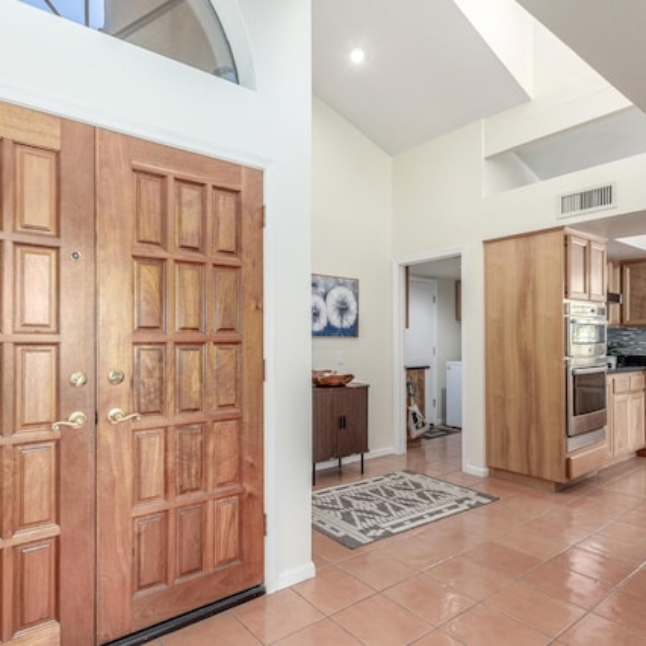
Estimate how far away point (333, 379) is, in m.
4.020
